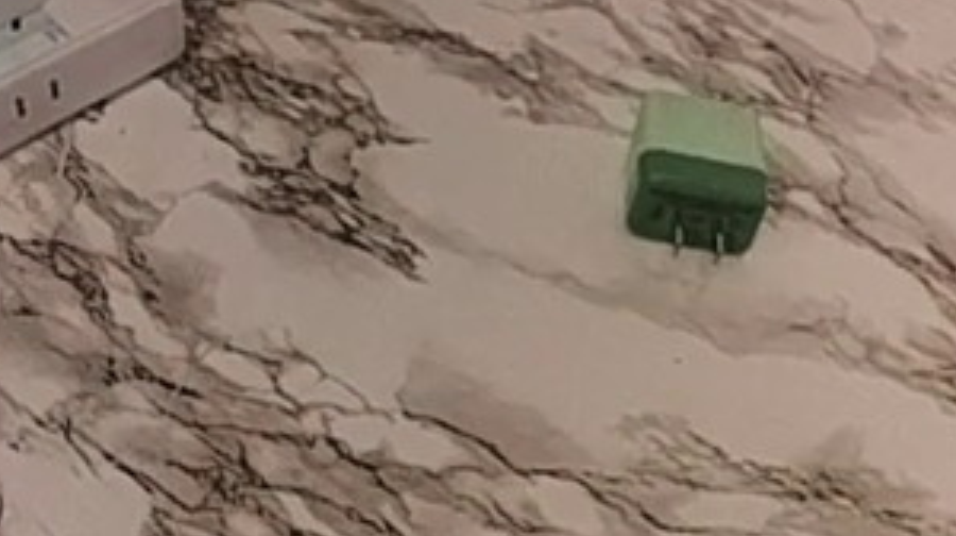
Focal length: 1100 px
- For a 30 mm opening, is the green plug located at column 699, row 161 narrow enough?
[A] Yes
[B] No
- [B] No
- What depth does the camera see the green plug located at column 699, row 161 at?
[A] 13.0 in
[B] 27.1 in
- [A] 13.0 in
